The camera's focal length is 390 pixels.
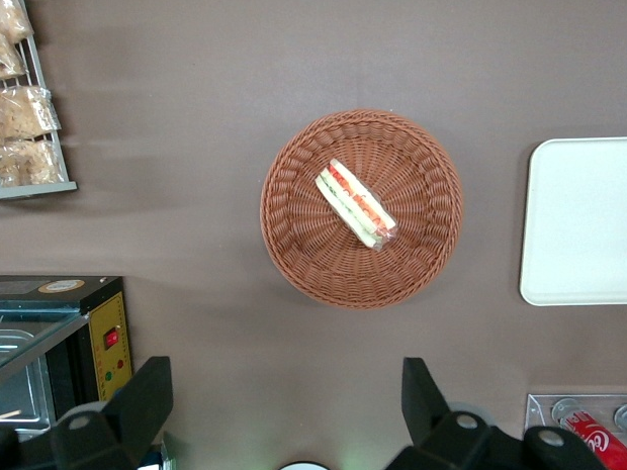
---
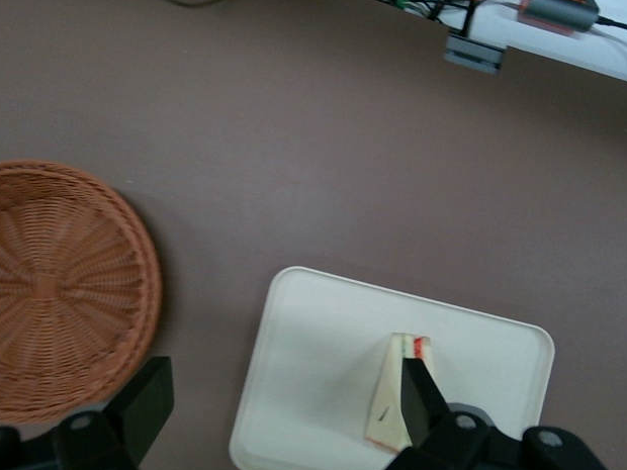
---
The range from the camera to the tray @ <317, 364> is 49.7 centimetres.
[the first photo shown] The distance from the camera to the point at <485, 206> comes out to 61.4 centimetres.
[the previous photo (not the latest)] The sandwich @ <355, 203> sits 52.4 centimetres from the camera.
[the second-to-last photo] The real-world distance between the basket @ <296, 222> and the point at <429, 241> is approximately 20.8 centimetres.
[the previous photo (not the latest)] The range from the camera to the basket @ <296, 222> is 62.1 centimetres.
